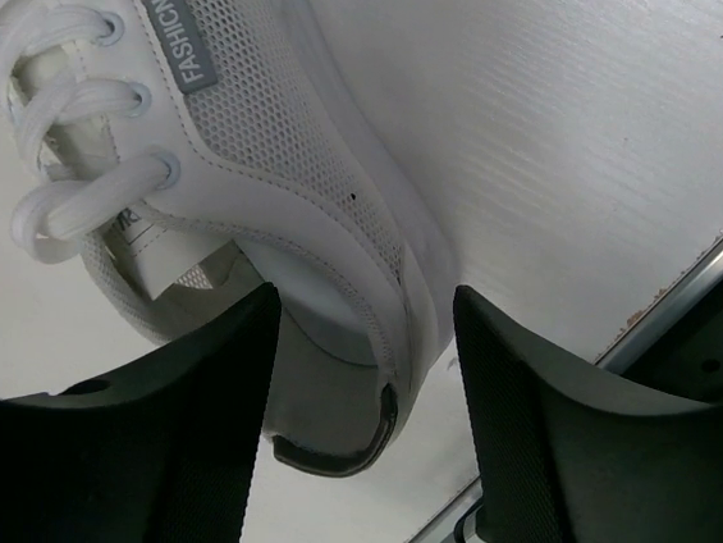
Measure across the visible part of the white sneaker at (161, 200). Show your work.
Actual size ≈ 10.0 cm
Opposite edges: (54, 262), (349, 94)
Size in pixels = √((349 - 54)² + (262 - 94)²) = 339 px
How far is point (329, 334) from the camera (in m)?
0.191
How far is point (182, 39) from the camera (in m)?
0.123
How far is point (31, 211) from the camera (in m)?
0.111
